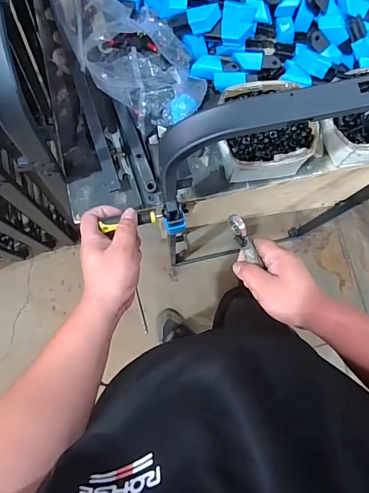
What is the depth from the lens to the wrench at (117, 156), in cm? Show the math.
Edges: (107, 128), (123, 178)
Real span across the view ≈ 9.0 cm
Span in the image = √((123 − 107)² + (178 − 128)²) = 52 px
Focal length ≈ 370 px
Depth = focal length × real span ÷ span in the image = 370 × 9.0 ÷ 52 = 64.0 cm
